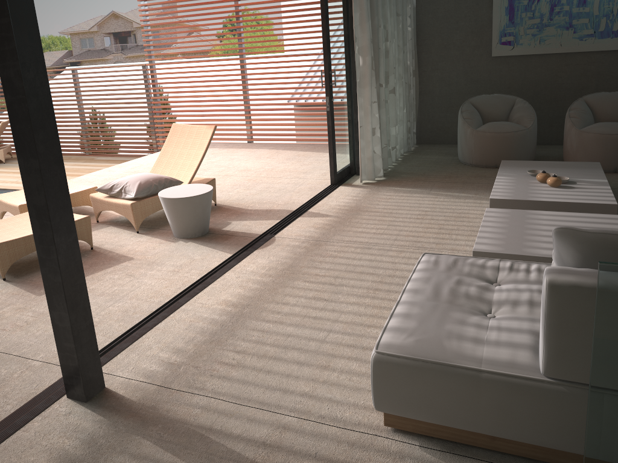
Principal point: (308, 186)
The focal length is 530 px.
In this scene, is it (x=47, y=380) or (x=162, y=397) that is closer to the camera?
(x=162, y=397)

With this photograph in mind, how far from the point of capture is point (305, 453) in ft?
6.76

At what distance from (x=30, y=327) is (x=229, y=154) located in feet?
17.3

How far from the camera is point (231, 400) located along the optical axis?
240cm

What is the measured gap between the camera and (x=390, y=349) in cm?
205

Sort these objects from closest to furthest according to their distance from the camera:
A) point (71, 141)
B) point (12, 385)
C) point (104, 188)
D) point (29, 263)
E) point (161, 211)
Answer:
point (12, 385) < point (29, 263) < point (104, 188) < point (161, 211) < point (71, 141)

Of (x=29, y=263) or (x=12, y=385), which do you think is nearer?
(x=12, y=385)

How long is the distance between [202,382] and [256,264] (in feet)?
4.63

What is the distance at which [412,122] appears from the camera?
7642 mm

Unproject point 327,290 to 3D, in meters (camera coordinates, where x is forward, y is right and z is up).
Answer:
(3.42, 0.12, -0.67)

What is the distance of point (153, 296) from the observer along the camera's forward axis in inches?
140

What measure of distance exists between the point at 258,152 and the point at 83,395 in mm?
6055

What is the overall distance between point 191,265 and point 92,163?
681 centimetres

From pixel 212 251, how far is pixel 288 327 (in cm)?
146

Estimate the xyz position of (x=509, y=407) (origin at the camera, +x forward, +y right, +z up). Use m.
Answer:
(1.87, 0.70, -0.78)

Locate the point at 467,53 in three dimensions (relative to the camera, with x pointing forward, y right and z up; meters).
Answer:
(7.44, 2.21, 1.86)

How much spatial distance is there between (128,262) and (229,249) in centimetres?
78

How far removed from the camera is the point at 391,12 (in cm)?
649

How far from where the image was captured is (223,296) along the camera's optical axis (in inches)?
135

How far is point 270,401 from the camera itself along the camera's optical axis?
238 centimetres

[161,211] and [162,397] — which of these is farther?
[161,211]

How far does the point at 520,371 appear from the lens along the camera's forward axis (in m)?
1.86

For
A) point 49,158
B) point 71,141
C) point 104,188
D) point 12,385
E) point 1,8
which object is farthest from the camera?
point 71,141
